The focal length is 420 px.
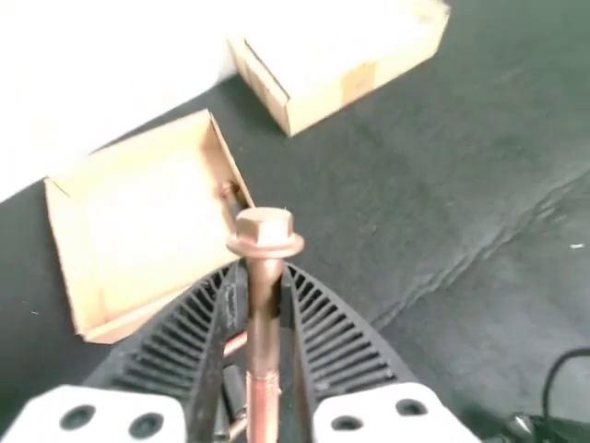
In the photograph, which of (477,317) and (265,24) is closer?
(477,317)

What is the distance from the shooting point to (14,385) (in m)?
0.338

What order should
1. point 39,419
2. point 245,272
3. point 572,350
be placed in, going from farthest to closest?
1. point 572,350
2. point 245,272
3. point 39,419

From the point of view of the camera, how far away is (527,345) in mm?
315

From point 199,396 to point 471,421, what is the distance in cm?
28.2

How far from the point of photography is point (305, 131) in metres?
0.406

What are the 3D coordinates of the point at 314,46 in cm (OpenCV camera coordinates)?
(1.9, -16.8, 40.5)

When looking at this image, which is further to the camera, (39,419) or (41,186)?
(41,186)

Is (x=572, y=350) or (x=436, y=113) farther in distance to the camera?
(x=436, y=113)

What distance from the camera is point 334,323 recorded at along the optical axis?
10.3 cm

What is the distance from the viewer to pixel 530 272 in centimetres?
33.4

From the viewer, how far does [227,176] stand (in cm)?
39.3

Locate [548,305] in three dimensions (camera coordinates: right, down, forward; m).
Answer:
(0.196, 0.066, 0.324)

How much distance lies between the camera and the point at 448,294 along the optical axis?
1.096 feet

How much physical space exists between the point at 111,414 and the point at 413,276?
30.0 centimetres

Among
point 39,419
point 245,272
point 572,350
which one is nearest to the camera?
point 39,419

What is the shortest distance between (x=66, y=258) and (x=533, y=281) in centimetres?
37.3

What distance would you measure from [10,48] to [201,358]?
340 mm

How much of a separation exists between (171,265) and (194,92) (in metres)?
0.189

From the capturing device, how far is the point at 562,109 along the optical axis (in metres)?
0.389

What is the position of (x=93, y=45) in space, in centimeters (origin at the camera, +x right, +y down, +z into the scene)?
(-16.9, -14.6, 35.0)

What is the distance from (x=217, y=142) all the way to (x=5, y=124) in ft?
0.590

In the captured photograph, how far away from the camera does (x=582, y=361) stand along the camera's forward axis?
30.6cm
